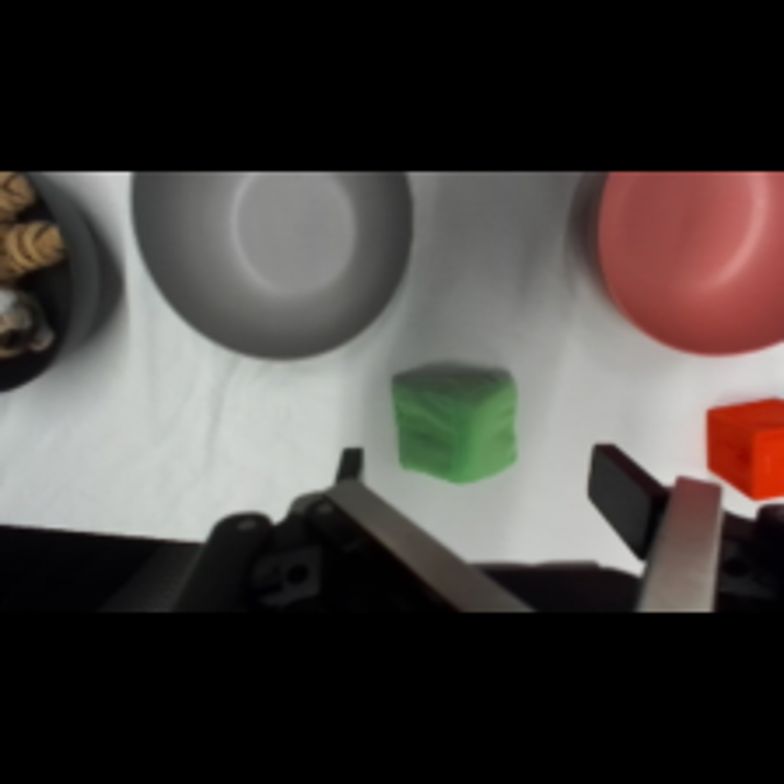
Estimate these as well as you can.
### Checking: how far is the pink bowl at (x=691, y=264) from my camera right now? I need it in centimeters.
about 31.1 cm

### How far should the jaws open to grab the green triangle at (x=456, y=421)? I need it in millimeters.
about 95 mm

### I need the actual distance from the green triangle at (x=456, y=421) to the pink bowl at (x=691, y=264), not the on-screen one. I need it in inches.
about 8.2 in

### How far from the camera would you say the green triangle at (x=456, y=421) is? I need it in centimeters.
about 31.6 cm

